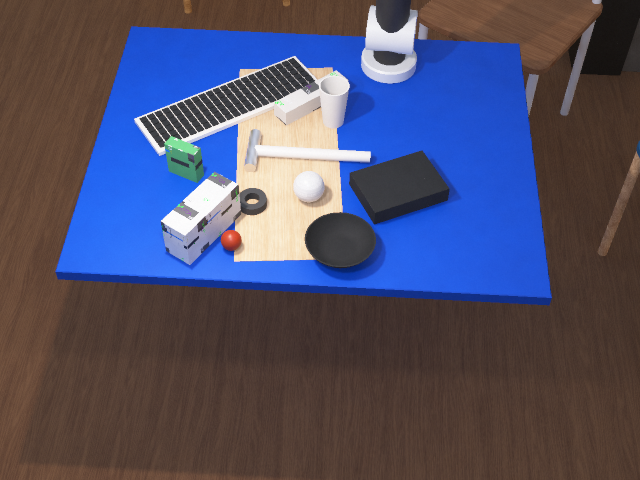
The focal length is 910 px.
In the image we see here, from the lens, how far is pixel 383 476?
2293 mm

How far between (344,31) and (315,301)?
126.1 centimetres

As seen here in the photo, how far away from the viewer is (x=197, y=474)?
7.520 feet

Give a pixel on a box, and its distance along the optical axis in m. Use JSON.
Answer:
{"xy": [184, 159], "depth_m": 1.952}

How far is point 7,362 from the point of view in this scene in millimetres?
2497

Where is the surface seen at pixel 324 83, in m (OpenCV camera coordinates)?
(0.010, -0.354, 2.060)

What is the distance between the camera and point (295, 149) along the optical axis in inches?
79.68

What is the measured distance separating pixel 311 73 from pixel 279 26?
1321mm

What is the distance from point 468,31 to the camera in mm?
2709

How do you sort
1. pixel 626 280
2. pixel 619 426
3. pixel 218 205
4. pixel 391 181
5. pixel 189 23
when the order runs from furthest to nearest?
1. pixel 189 23
2. pixel 626 280
3. pixel 619 426
4. pixel 391 181
5. pixel 218 205

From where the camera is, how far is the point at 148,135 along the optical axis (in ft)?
6.773

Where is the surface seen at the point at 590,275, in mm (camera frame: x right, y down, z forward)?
(803, 105, 2708)

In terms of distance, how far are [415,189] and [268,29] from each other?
5.606 feet

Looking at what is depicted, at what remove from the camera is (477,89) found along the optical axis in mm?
2199

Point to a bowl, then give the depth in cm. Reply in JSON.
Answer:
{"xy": [340, 240], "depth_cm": 188.5}

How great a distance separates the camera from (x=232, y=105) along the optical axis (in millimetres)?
2129

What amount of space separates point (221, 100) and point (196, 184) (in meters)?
0.257

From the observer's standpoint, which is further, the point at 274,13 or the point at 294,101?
the point at 274,13

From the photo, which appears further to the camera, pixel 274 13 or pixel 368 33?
pixel 274 13
